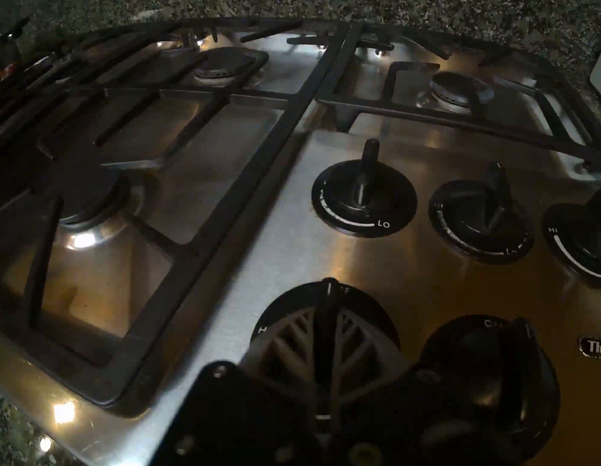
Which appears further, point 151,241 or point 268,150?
point 268,150

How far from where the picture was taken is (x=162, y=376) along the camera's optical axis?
126 millimetres

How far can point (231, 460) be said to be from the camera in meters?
0.051

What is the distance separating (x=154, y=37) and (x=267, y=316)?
17.94 inches

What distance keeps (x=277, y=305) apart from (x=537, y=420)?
0.116 m

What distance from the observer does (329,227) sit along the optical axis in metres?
0.174

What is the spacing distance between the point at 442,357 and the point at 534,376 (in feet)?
0.129

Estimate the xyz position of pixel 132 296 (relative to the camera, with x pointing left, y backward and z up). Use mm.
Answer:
(105, -178, -39)

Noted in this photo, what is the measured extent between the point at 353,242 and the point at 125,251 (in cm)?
15.6

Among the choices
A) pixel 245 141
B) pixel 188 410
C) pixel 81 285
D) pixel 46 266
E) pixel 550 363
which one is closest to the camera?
pixel 188 410

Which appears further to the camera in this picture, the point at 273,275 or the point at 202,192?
the point at 202,192

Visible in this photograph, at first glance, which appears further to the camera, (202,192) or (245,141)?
(245,141)

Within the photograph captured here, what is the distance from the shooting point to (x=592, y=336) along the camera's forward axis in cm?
11.7

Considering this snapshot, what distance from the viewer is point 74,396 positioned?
0.398ft

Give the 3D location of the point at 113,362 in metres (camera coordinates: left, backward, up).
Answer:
(0.076, -0.110, -0.052)

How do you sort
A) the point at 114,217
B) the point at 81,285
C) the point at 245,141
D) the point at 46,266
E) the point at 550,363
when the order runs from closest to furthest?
the point at 550,363
the point at 46,266
the point at 81,285
the point at 114,217
the point at 245,141

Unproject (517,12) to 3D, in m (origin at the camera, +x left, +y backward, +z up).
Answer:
(-0.305, -0.324, 0.318)

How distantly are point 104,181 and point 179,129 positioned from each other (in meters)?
0.068

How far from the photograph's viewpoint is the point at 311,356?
0.291 feet

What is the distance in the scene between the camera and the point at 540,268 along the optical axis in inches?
5.72

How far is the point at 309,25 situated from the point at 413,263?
1.250 ft

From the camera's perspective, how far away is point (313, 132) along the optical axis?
9.29 inches

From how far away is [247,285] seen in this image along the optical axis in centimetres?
15.4
